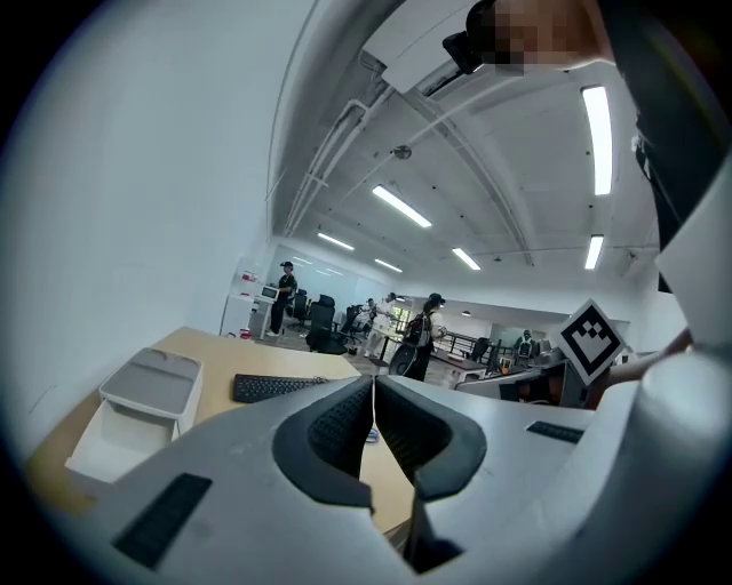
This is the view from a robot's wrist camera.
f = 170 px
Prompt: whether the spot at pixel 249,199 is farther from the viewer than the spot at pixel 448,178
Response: Nope.

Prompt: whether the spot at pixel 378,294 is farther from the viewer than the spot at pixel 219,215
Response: Yep.

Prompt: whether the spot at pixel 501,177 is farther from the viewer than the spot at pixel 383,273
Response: Nope.

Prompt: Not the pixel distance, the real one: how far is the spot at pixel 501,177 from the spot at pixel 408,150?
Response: Around 1.53 m.

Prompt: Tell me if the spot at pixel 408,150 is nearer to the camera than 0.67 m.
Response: Nope.

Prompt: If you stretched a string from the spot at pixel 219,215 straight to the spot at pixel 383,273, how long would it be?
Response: Around 4.83 m.

